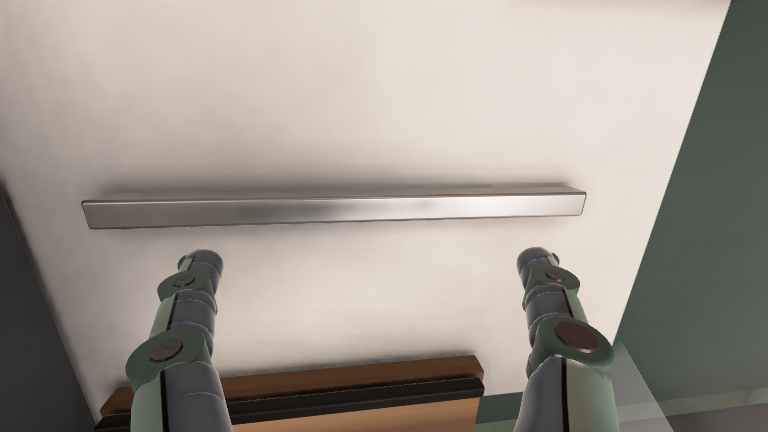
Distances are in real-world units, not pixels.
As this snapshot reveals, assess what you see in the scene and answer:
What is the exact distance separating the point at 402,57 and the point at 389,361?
0.16m

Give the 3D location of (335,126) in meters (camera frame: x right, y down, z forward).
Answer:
(-0.021, -0.039, 0.131)

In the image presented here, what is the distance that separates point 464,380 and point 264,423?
112mm

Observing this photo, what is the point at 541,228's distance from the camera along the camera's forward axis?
16.4 centimetres

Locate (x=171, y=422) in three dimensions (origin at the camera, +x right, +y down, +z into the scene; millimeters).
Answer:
(-29, 28, 41)

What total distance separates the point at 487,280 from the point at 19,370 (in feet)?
0.71

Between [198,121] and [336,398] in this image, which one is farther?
[336,398]

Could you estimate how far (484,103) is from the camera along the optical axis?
0.450 ft

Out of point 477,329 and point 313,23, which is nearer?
point 313,23

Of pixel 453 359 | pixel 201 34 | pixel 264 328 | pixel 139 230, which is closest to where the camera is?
pixel 201 34

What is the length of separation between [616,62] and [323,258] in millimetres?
167

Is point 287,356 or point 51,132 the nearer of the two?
point 51,132

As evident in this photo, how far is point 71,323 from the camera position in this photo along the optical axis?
0.14m

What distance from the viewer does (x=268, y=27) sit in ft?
0.38

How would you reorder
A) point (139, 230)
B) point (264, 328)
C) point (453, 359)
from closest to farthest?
point (139, 230) → point (264, 328) → point (453, 359)

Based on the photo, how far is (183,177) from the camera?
130 mm

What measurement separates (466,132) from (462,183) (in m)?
0.02

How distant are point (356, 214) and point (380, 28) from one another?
0.252ft

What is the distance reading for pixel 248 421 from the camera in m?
0.15

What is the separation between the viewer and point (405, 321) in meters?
0.17

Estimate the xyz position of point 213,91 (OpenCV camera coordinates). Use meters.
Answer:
(-0.069, -0.050, 0.121)

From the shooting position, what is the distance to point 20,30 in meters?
0.11

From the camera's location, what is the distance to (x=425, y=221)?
15.3 centimetres
